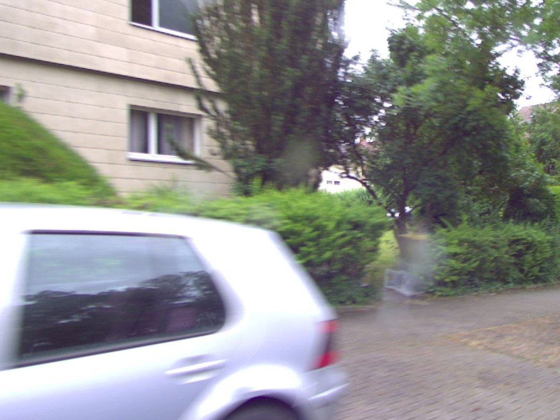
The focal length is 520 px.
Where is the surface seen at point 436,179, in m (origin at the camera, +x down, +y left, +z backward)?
(-0.58, -3.05, -9.79)

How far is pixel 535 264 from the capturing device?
1177 centimetres

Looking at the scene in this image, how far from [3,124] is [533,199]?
416 inches

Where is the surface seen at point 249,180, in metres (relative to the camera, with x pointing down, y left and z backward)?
(-0.48, 0.49, -8.92)

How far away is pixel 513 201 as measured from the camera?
1308 cm

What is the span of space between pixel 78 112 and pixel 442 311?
778 cm

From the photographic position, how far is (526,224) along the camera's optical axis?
11752 mm

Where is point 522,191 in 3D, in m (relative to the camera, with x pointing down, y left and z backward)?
(-0.45, -6.00, -12.21)

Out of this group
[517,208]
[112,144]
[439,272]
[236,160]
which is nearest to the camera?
[236,160]

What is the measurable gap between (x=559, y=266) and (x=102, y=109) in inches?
421

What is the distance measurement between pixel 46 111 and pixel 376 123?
21.0ft

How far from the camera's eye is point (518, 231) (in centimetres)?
1099

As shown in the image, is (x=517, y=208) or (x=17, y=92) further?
(x=517, y=208)

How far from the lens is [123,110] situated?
11.1 m

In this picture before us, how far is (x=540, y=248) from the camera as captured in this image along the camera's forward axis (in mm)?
11163

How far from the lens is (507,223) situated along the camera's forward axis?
11.6 metres

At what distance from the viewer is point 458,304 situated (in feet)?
27.8

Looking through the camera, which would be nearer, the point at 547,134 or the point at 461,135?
the point at 461,135

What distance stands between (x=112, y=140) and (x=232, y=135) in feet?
9.30

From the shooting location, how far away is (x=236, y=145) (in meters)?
9.10

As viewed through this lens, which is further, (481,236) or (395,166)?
(395,166)

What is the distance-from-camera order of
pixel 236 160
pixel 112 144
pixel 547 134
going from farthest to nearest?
pixel 547 134
pixel 112 144
pixel 236 160

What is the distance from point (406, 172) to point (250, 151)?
3543 mm
